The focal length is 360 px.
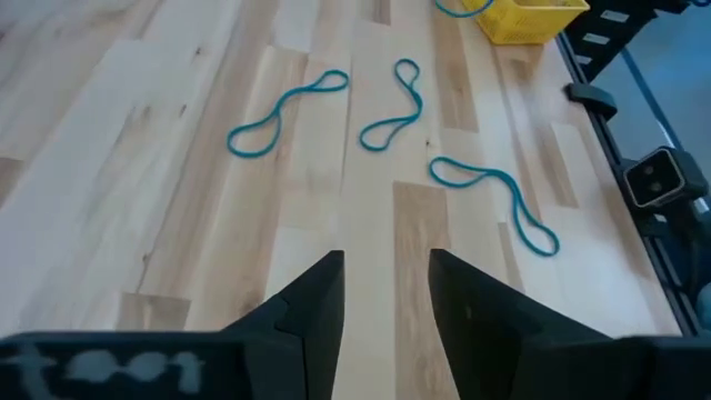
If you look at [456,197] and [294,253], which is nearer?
[294,253]

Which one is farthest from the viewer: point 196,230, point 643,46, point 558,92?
point 643,46

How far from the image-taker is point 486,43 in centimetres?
44.4

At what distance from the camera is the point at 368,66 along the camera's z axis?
0.377 m

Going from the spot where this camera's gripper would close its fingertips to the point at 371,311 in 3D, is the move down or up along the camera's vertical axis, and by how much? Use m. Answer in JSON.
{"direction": "down", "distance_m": 0.053}

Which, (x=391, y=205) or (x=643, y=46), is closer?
(x=391, y=205)

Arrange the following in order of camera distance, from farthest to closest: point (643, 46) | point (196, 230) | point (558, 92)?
point (643, 46) > point (558, 92) > point (196, 230)

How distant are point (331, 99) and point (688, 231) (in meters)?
0.327

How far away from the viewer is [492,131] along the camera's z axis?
0.361 meters

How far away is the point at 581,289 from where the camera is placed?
28.2 cm

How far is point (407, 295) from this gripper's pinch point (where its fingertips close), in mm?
152

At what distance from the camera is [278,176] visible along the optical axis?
28.4 cm

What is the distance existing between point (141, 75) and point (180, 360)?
0.349 metres

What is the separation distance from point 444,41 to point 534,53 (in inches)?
4.89

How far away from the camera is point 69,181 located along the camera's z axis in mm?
248

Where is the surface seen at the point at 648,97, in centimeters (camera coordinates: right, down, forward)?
(157.5, -57.9, 193.0)

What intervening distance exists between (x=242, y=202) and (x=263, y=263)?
51 millimetres

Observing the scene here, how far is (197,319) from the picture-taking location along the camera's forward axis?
0.218 metres

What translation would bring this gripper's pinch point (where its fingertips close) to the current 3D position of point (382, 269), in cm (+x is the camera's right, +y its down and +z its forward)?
(0.8, 2.8, 15.0)

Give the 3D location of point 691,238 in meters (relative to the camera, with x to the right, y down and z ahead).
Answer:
(0.276, 0.029, 0.295)

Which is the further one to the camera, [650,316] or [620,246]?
[620,246]

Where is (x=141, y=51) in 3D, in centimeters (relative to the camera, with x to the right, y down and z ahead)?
(-19.8, -13.9, 32.6)

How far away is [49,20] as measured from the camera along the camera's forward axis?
12.76 inches

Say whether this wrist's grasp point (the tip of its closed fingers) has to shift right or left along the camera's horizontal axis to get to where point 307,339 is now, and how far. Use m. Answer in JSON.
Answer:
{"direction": "left", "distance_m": 0.018}

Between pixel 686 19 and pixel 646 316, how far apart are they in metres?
2.715

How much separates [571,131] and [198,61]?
386 millimetres

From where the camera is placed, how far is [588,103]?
41.5cm
